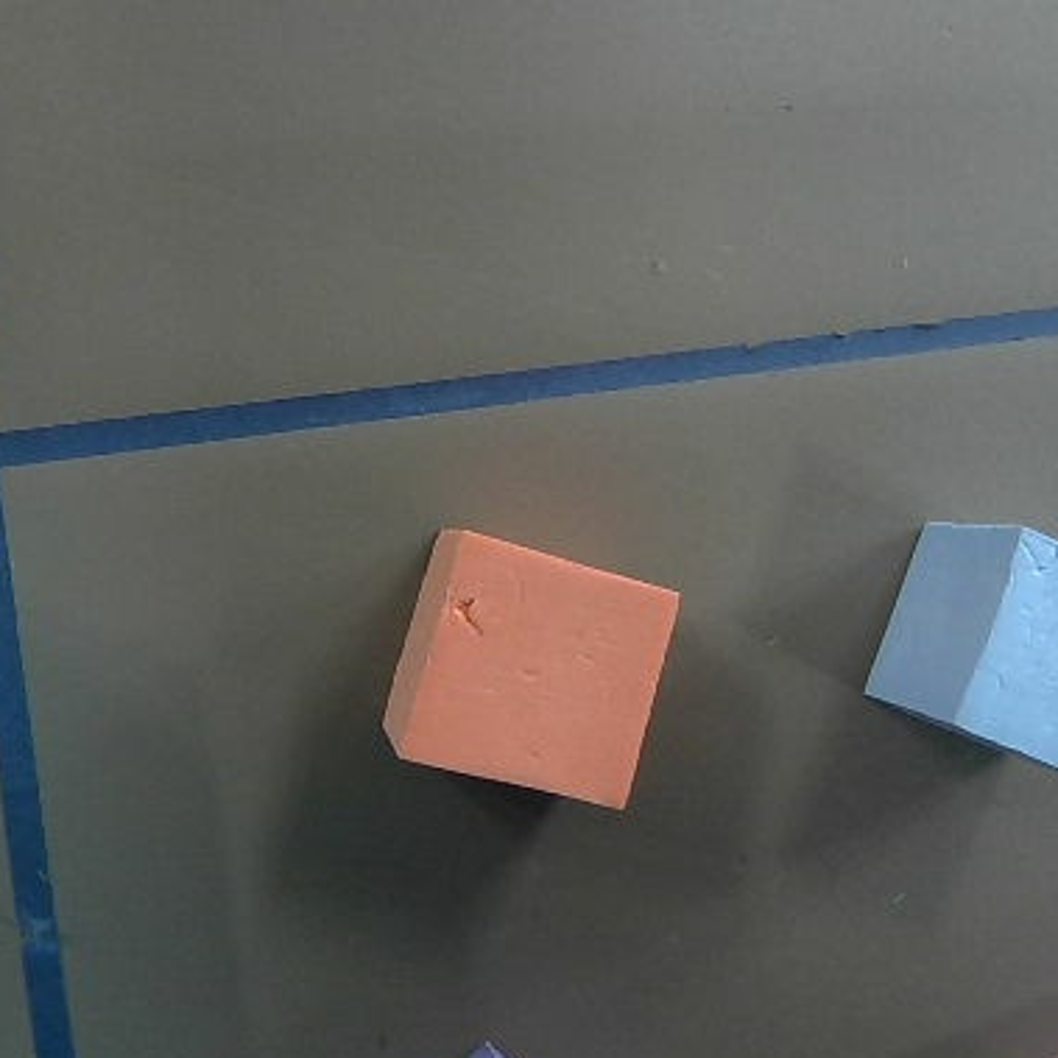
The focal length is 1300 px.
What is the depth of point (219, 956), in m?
0.372
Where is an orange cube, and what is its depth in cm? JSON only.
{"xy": [529, 668], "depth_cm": 34.0}
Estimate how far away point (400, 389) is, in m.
0.393
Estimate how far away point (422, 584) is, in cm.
39.1
